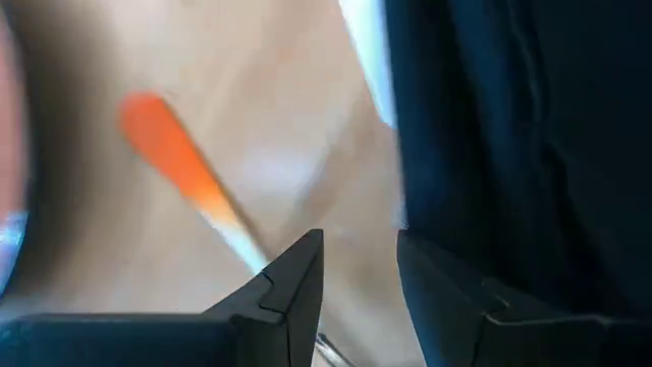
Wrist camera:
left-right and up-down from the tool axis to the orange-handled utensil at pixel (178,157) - 71 mm to the left, then 21 mm up
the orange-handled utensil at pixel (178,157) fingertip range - 81 mm
